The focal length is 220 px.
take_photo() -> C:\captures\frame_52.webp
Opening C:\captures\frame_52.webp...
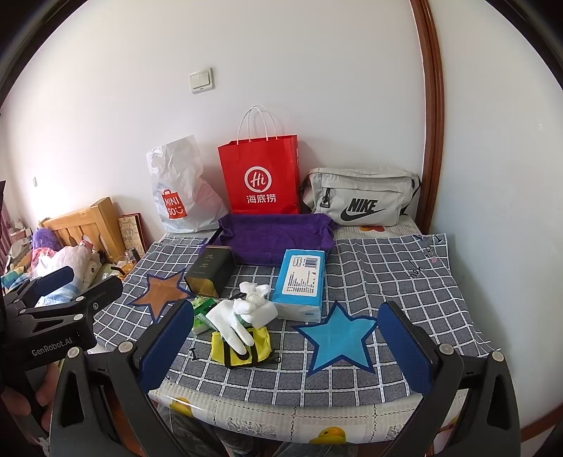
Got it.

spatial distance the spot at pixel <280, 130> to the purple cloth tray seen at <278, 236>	35.7cm
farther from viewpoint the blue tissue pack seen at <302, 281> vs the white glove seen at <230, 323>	The blue tissue pack
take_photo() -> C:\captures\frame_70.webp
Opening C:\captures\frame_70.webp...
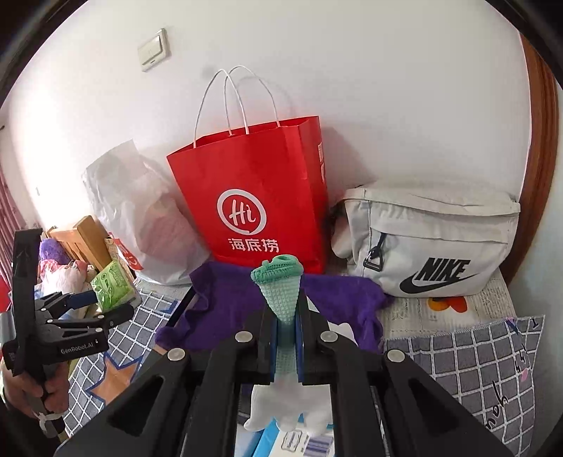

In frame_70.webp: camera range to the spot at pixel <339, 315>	32.5cm
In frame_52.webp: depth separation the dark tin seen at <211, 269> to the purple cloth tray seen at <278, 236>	19.5cm
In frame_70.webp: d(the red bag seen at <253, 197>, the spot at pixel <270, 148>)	7.9cm
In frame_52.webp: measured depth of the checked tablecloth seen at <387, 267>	50.0cm
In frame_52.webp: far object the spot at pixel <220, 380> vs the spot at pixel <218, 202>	The spot at pixel <218, 202>
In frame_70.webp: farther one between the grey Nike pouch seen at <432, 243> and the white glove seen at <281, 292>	The grey Nike pouch
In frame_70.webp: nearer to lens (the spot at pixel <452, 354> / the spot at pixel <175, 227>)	The spot at pixel <452, 354>
